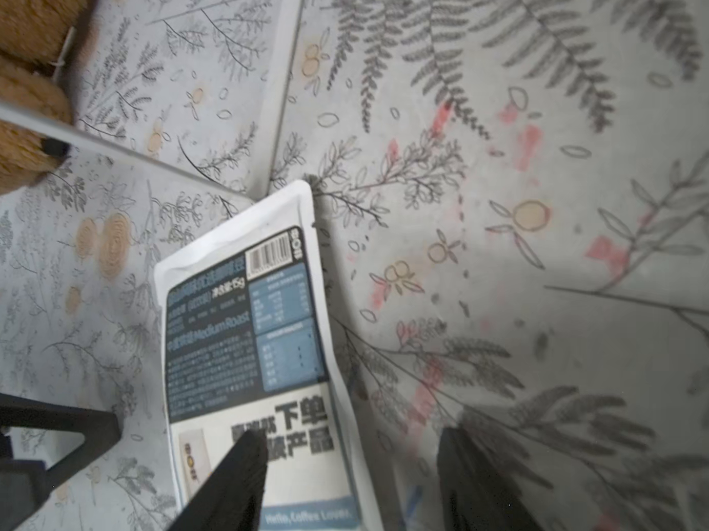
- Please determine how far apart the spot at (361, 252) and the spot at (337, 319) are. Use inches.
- 0.9 in.
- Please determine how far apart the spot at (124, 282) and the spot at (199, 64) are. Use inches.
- 4.9 in.
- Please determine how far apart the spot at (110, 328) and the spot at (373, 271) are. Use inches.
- 7.0 in.
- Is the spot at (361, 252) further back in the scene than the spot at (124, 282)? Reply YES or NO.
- NO.
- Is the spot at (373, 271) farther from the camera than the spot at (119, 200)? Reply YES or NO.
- NO.
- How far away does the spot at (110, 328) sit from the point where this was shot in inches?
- 8.0 in.
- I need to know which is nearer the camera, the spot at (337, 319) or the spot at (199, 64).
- The spot at (337, 319).
